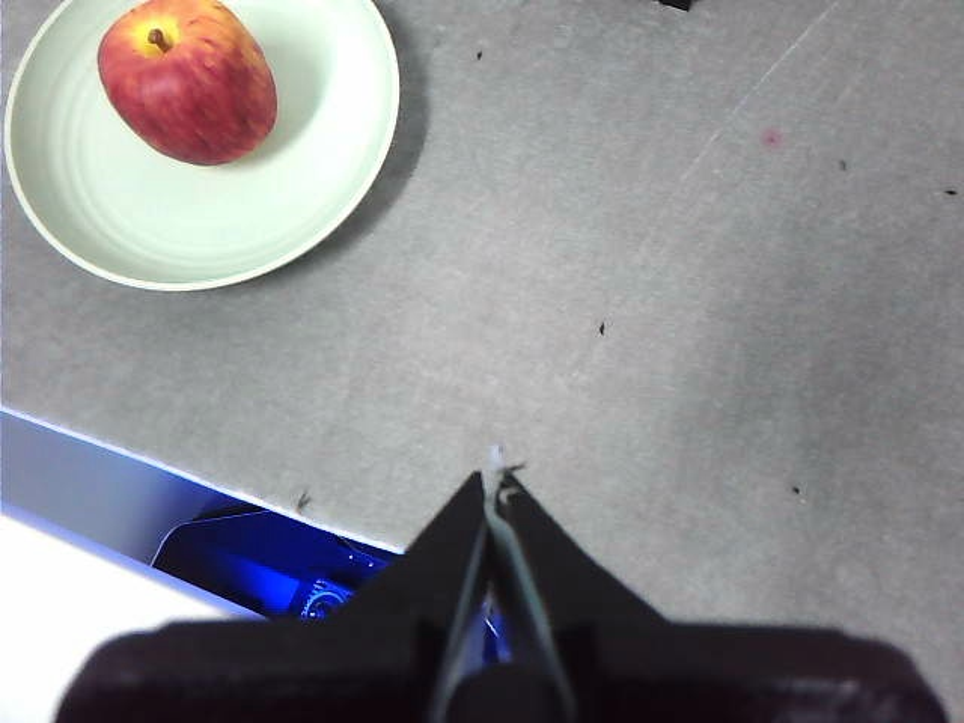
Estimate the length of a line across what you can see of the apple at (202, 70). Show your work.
Actual size: about 6.8 cm
Edges: (130, 125), (250, 35)
Size in the image = sqrt((250 - 130)^2 + (125 - 35)^2) = 150 px
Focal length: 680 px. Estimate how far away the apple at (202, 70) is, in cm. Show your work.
Depth = focal length * actual size / size in the image = 680 * 6.8 / 150 = 30.8 cm
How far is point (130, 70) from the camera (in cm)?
29.4
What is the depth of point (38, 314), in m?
0.342
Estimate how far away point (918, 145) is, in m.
0.347
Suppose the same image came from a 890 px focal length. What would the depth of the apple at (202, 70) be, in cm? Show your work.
Depth = focal length * actual size / size in the image = 890 * 6.8 / 150 = 40.3 cm
